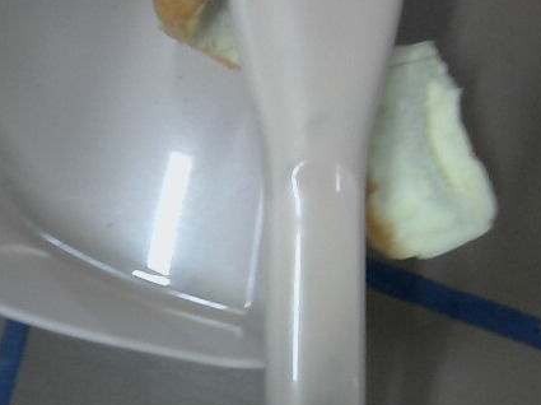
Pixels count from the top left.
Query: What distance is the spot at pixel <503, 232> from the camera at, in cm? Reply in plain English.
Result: The range from the camera to the spot at pixel <503, 232> is 19.9 centimetres.
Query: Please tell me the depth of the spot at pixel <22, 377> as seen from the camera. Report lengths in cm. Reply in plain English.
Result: From the viewpoint of this photo, the spot at pixel <22, 377> is 23.2 centimetres away.
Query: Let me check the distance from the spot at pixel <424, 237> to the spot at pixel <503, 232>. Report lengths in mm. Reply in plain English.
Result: Straight-line distance, the spot at pixel <424, 237> to the spot at pixel <503, 232>: 43 millimetres.
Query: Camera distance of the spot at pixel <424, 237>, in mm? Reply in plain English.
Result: The spot at pixel <424, 237> appears at a camera distance of 172 millimetres.
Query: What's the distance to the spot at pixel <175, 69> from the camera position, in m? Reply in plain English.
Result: The spot at pixel <175, 69> lies at roughly 0.220 metres from the camera.
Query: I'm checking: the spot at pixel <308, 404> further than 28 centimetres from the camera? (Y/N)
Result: N
